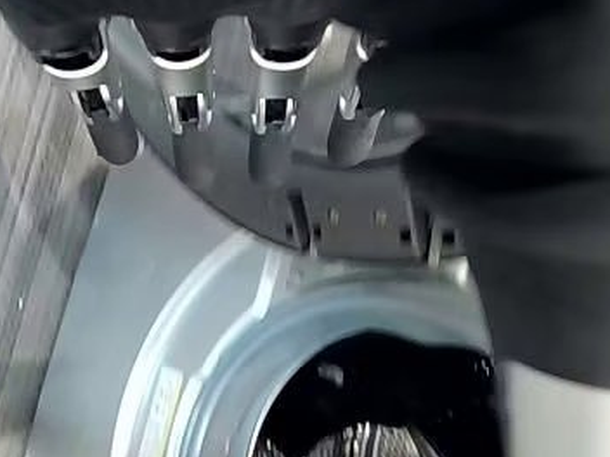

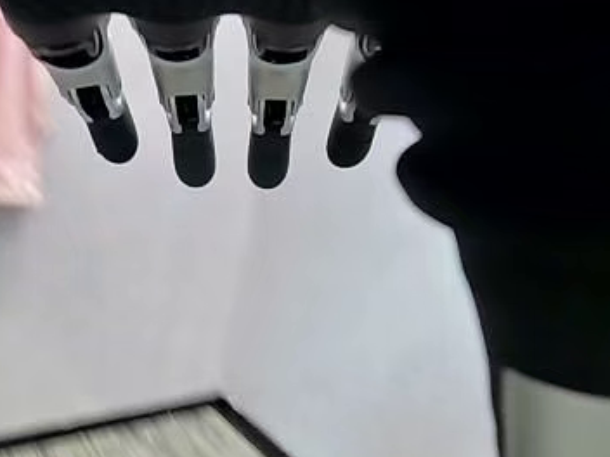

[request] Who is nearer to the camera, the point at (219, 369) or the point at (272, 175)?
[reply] the point at (272, 175)
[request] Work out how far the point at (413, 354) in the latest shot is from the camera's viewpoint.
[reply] 93.7 centimetres
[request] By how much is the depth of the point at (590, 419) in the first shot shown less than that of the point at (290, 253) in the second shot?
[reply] 111.9 centimetres
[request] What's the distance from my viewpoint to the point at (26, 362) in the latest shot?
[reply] 100.2 centimetres
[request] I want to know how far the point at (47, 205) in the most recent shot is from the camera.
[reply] 96.7 centimetres
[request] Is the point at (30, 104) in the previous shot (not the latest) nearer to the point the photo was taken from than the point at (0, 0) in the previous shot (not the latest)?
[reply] no
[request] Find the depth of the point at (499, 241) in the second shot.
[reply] 6.6 centimetres
